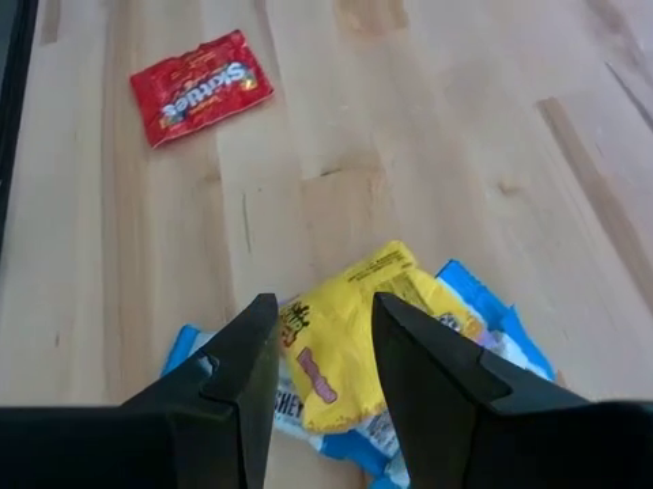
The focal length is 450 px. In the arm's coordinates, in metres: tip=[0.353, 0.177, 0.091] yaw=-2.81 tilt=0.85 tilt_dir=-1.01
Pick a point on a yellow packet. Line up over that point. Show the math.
Yellow packet: at (347, 330)
Spot straight below the gripper: (367, 367)
Error right in the picture: about -0.007 m
Error up in the picture: about 0.014 m
Picture right, in the arm's axes = (cos(yaw), sin(yaw)) = (cos(-2.81), sin(-2.81)) = (-0.946, -0.326)
Picture up, in the arm's axes = (-sin(yaw), cos(yaw)) = (0.326, -0.946)
Move = error right * picture right + error up * picture up = -0.007 * (-0.946, -0.326) + 0.014 * (0.326, -0.946) = (0.011, -0.011) m
Goal = tip + move = (0.353, 0.177) + (0.011, -0.011) = (0.364, 0.166) m
Length of the move = sqrt(0.011^2 + (-0.011)^2) = 0.016 m
Lined up before moving (within 0.02 m)? 0.016 < 0.02, so yes
